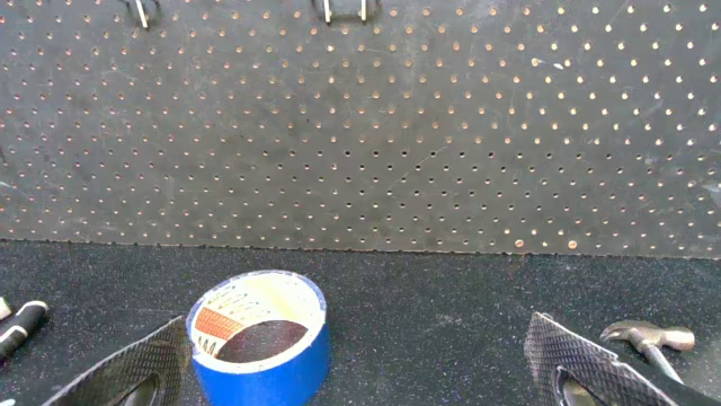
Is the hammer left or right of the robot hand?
right
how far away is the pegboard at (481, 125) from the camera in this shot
about 32 cm
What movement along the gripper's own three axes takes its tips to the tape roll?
left: 8 cm, then down: 15 cm, then forward: 14 cm
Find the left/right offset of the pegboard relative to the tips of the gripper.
right: 10 cm
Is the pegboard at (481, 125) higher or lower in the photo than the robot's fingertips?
higher
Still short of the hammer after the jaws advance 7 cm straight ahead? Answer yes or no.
yes
